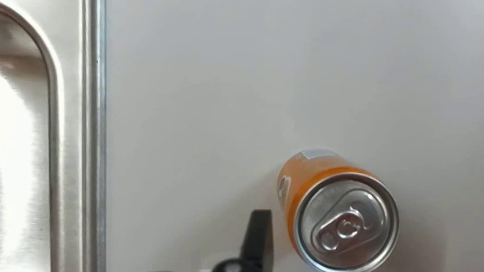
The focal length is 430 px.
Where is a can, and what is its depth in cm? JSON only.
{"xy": [337, 203], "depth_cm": 20.0}
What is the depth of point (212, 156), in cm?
29.2
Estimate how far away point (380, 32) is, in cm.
29.3
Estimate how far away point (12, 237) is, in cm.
28.5
